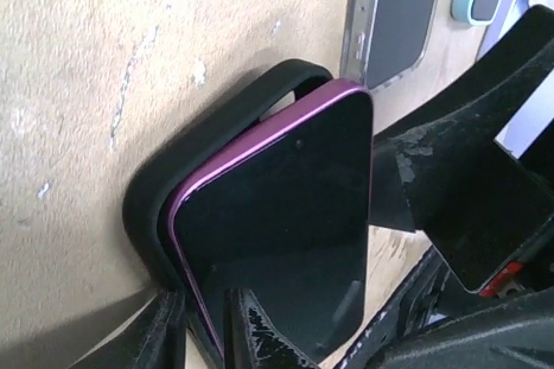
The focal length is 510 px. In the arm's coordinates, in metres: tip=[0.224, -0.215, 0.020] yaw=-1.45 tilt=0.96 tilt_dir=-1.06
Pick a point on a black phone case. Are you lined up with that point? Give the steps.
Black phone case: at (294, 77)
Going straight down, the gripper lands at: (207, 299)
Gap right in the image ≈ 0.036 m
Gap up in the image ≈ 0.058 m
Image right, in the arm's axes = (cos(yaw), sin(yaw)) = (cos(-1.45), sin(-1.45)) = (0.121, -0.993)
Image up, in the arm's axes = (-sin(yaw), cos(yaw)) = (0.993, 0.121)
Move = gap right * image right + gap up * image up = 0.036 * (0.121, -0.993) + 0.058 * (0.993, 0.121) = (0.062, -0.029) m
Target = tip + move = (0.224, -0.215) + (0.062, -0.029) = (0.286, -0.244) m
Distance to move = sqrt(0.062^2 + (-0.029)^2) = 0.068 m
Lined up (within 0.02 m)? 0.068 >= 0.02, so no
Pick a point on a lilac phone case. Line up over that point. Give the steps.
Lilac phone case: at (336, 89)
Going straight down, the gripper lands at: (207, 299)
Gap right in the image ≈ 0.039 m
Gap up in the image ≈ 0.057 m
Image right, in the arm's axes = (cos(yaw), sin(yaw)) = (cos(-1.45), sin(-1.45)) = (0.121, -0.993)
Image up, in the arm's axes = (-sin(yaw), cos(yaw)) = (0.993, 0.121)
Move = gap right * image right + gap up * image up = 0.039 * (0.121, -0.993) + 0.057 * (0.993, 0.121) = (0.061, -0.032) m
Target = tip + move = (0.224, -0.215) + (0.061, -0.032) = (0.285, -0.247) m
Distance to move = sqrt(0.061^2 + (-0.032)^2) = 0.069 m
Already lined up (within 0.02 m)? 0.069 >= 0.02, so no
